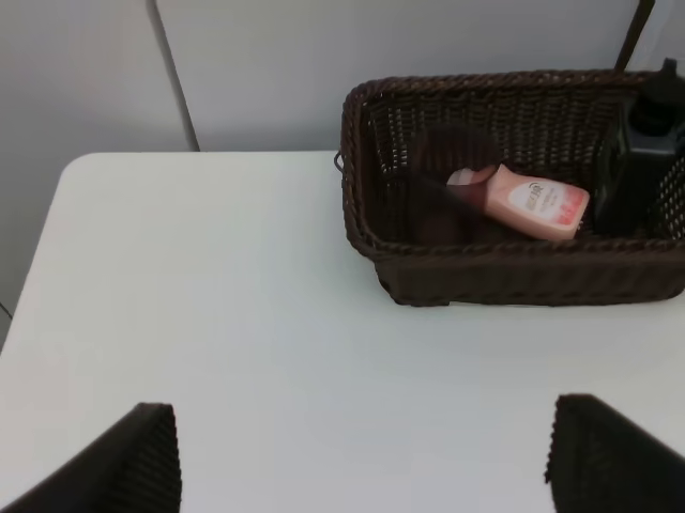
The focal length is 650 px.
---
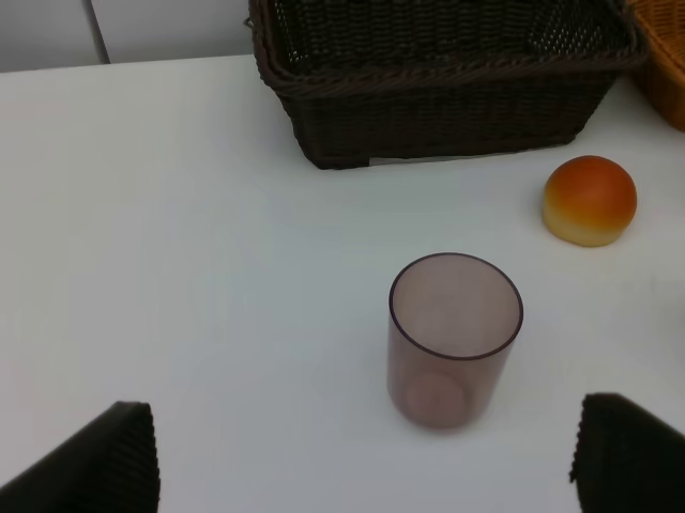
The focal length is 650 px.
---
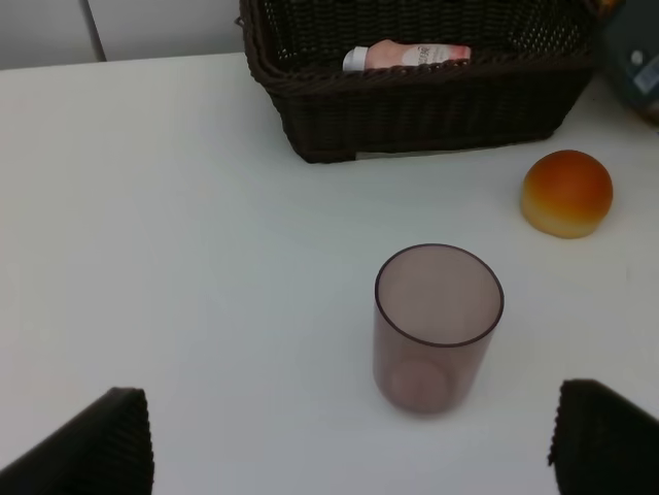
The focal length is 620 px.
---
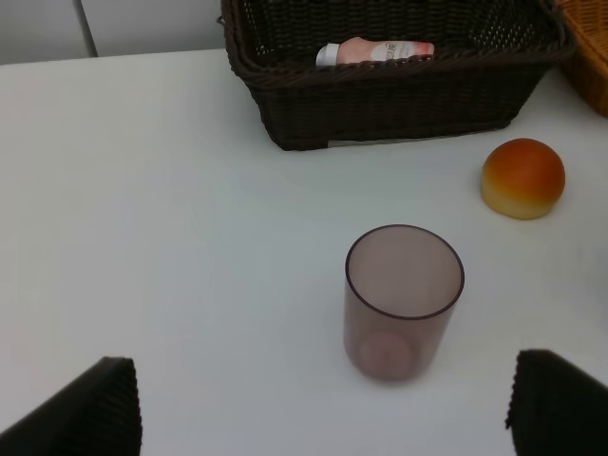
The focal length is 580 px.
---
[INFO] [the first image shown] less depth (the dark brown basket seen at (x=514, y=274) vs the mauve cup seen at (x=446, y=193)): The dark brown basket.
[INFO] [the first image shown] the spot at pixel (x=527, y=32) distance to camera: 57.6 cm.
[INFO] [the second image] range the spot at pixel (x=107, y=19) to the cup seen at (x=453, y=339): 47.0 cm.
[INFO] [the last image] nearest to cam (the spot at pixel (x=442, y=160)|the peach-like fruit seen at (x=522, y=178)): The peach-like fruit seen at (x=522, y=178).
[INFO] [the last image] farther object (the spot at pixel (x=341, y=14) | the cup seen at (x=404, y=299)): The spot at pixel (x=341, y=14).
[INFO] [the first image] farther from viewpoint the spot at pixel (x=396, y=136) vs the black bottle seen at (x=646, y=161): The spot at pixel (x=396, y=136).
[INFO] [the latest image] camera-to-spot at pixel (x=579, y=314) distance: 42.5 cm.
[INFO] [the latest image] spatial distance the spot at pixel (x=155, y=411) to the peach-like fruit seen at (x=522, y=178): 32.1 cm.
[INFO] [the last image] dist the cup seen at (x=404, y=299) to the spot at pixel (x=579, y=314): 13.7 cm.
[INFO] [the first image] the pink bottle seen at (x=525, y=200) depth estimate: 54.2 cm.
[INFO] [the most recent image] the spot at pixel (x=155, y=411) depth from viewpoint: 37.9 cm.
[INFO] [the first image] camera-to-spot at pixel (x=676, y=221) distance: 52.3 cm.
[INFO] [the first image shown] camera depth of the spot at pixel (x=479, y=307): 52.7 cm.
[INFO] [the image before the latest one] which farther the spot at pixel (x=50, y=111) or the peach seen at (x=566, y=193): The spot at pixel (x=50, y=111).
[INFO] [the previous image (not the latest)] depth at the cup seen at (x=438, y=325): 39.4 cm.
